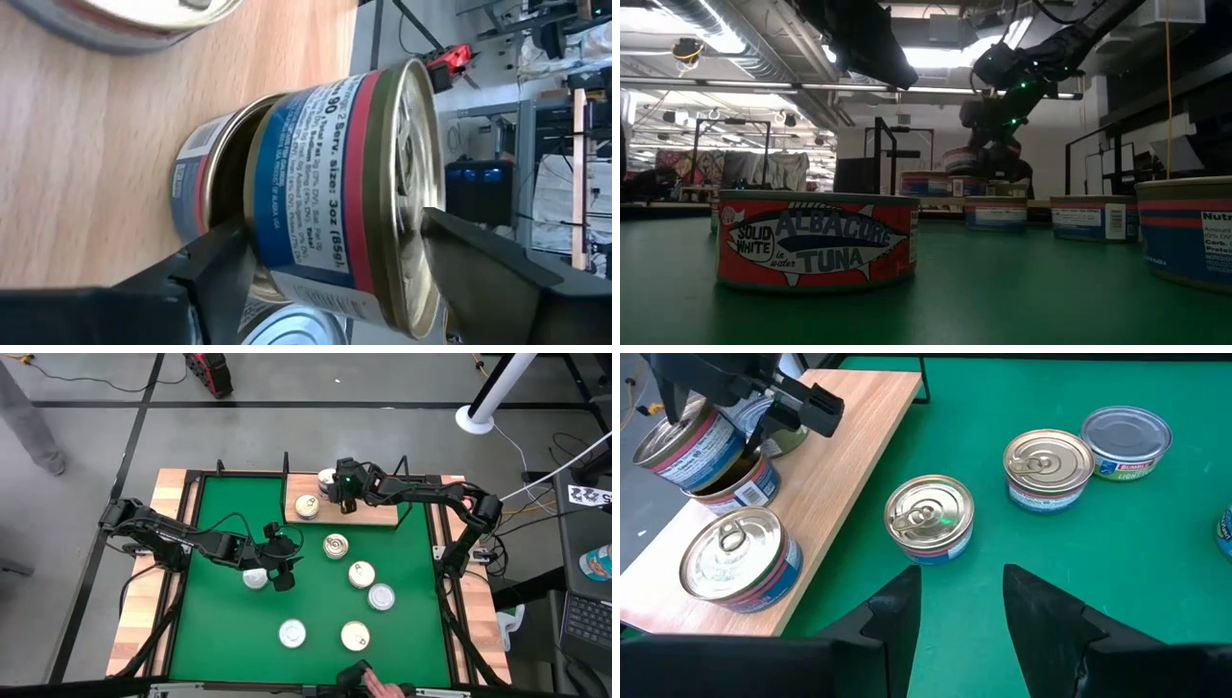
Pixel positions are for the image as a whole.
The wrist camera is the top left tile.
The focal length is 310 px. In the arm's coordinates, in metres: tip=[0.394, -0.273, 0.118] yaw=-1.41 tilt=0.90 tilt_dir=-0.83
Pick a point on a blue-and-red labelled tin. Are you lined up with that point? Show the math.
Blue-and-red labelled tin: pixel (315, 191)
Where the gripper would land if lowered straight down: (335, 225)
Error right in the picture ≈ -0.022 m
Error up in the picture ≈ 0.011 m
Picture right, in the arm's axes = (cos(yaw), sin(yaw)) = (cos(-1.41), sin(-1.41)) = (0.160, -0.987)
Picture up, in the arm's axes = (-sin(yaw), cos(yaw)) = (0.987, 0.160)
Move = error right * picture right + error up * picture up = -0.022 * (0.160, -0.987) + 0.011 * (0.987, 0.160) = (0.007, 0.023) m
Target = tip + move = (0.394, -0.273) + (0.007, 0.023) = (0.401, -0.250) m
Distance to move = sqrt(0.007^2 + 0.023^2) = 0.024 m
Lined up (within 0.02 m)? 0.024 >= 0.02, so no
